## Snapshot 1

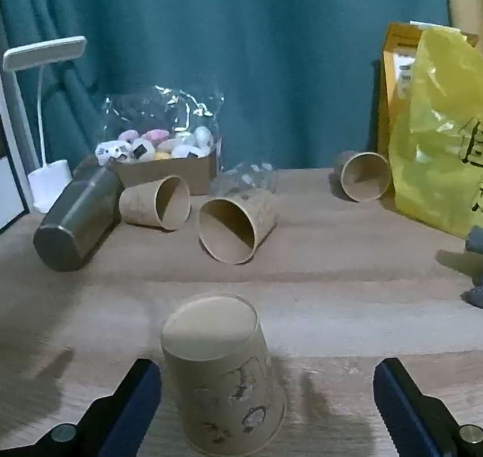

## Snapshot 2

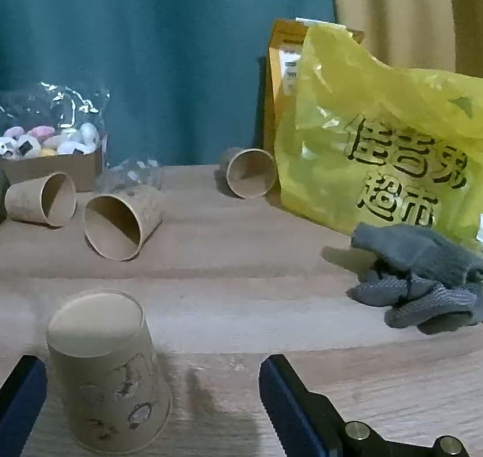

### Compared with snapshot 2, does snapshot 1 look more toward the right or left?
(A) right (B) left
(B)

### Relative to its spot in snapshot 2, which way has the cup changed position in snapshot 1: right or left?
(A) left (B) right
(B)

